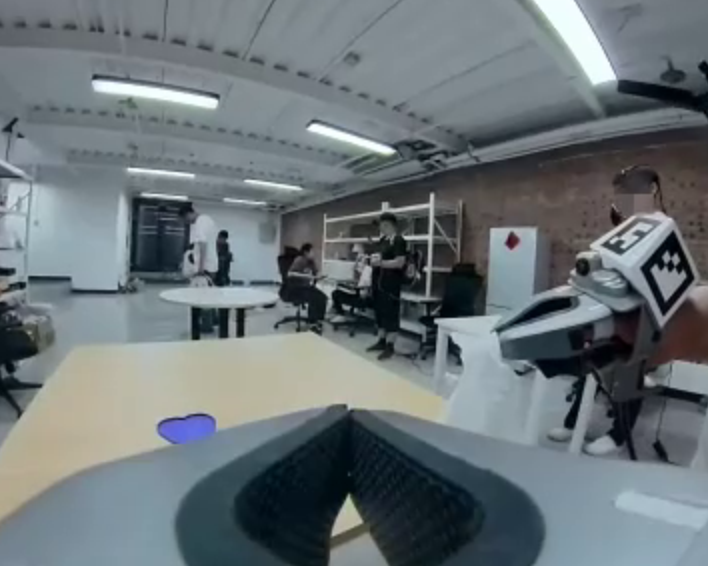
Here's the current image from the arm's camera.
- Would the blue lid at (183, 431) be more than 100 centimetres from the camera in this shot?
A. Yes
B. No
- B. No
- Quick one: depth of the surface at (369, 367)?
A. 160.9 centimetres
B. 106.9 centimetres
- B. 106.9 centimetres
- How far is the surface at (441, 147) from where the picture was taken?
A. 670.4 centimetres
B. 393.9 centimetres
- B. 393.9 centimetres
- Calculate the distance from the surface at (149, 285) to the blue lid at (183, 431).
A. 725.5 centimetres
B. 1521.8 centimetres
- A. 725.5 centimetres
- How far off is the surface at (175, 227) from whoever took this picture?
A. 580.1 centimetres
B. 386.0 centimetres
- A. 580.1 centimetres
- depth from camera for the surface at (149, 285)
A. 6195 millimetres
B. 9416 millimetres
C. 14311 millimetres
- A. 6195 millimetres
